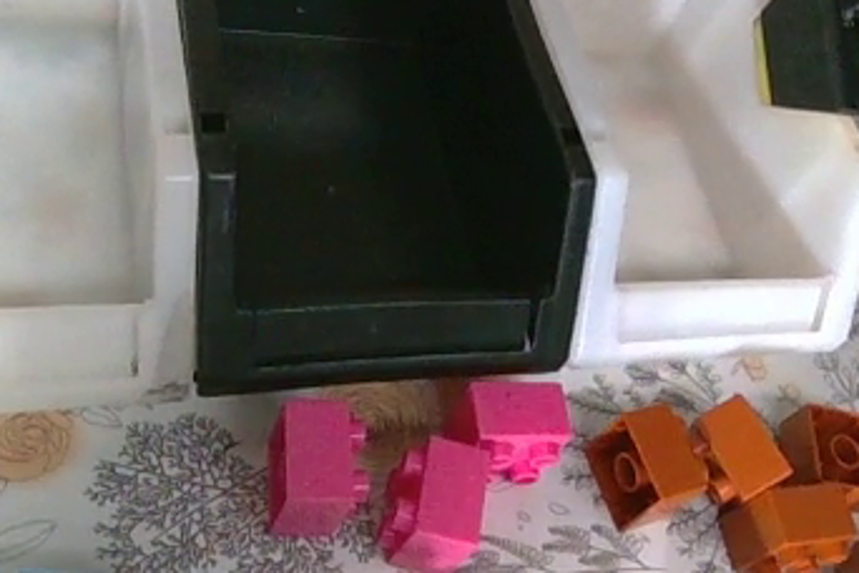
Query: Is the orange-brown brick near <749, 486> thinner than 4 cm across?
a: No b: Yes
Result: b
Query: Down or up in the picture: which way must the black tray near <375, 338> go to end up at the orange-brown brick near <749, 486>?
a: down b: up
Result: a
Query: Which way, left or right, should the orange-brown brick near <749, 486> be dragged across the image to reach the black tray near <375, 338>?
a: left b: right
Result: a
